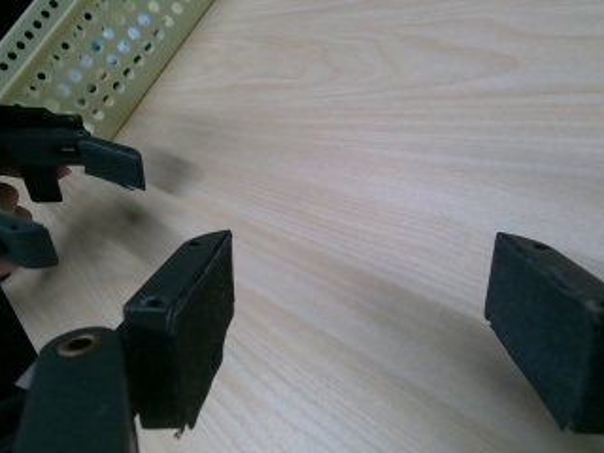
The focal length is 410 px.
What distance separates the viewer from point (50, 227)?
1.217 feet

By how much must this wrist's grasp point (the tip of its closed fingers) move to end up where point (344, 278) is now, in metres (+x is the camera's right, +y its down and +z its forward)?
(0.003, 0.014, 0.052)

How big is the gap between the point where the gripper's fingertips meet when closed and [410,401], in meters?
0.055

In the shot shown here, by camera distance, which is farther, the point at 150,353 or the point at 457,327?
the point at 457,327

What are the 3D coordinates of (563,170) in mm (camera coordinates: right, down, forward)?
(87, -19, 132)

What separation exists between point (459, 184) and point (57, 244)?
0.324 m

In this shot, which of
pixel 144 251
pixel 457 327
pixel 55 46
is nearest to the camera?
pixel 457 327

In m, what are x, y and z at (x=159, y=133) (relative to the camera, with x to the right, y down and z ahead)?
(-0.112, -0.074, 0.329)

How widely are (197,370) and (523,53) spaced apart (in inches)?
6.71

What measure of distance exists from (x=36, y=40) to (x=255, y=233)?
1.439 ft

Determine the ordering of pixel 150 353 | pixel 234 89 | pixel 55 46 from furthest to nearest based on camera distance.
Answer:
pixel 55 46
pixel 234 89
pixel 150 353

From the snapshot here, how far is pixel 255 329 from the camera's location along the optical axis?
178 millimetres

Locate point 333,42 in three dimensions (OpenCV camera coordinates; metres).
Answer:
(0.019, -0.111, 0.247)

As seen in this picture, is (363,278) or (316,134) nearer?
(363,278)

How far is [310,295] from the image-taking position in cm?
16.9

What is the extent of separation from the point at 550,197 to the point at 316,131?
121 millimetres

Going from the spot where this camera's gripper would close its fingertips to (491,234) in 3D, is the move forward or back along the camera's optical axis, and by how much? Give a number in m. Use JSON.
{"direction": "forward", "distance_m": 0.025}

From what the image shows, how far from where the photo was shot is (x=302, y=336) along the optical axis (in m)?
0.162

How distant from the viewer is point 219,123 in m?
0.280

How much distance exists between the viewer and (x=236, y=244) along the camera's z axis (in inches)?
8.32

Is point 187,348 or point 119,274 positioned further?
point 119,274

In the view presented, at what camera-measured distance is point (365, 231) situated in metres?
0.168

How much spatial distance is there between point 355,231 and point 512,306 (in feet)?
0.308

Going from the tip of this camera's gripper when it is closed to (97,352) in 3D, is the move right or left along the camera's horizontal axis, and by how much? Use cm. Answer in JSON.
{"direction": "left", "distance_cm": 4.6}

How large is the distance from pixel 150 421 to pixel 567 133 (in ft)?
0.494

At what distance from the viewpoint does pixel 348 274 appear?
163 millimetres

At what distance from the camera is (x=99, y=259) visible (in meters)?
0.288
